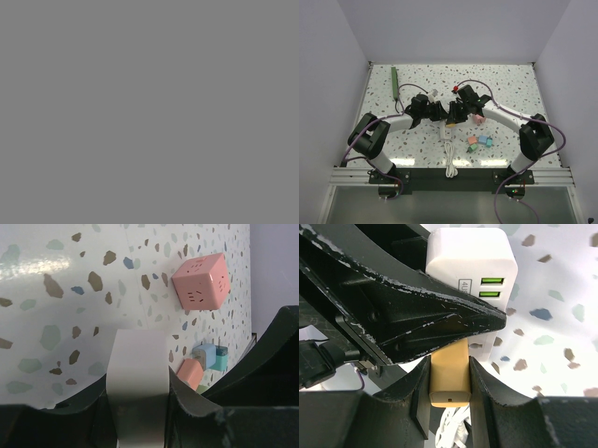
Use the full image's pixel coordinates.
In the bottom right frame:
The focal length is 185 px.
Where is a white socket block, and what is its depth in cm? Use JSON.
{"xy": [472, 266], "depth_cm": 9.1}
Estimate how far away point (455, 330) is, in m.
0.118
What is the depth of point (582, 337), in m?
0.164
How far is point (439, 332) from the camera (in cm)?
11.8
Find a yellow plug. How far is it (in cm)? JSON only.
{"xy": [448, 377], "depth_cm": 11.7}
